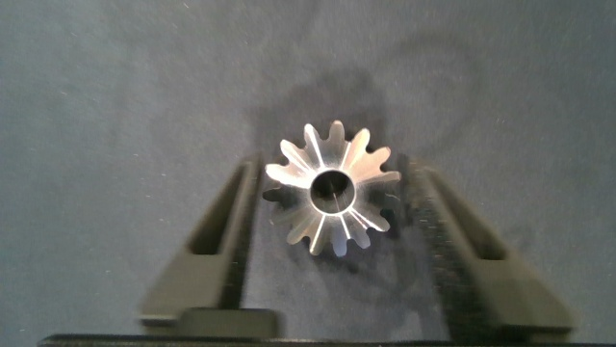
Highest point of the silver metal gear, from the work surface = 1.5 inches.
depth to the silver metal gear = 4.2 inches.
